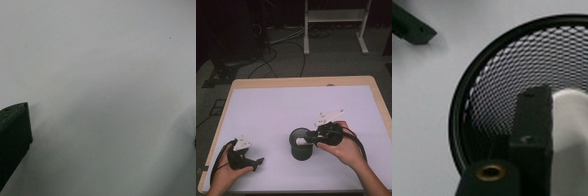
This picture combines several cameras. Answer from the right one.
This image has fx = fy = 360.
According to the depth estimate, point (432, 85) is 274 millimetres from the camera.
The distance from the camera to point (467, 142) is 144 millimetres.
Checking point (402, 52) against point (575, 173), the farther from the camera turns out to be point (402, 52).
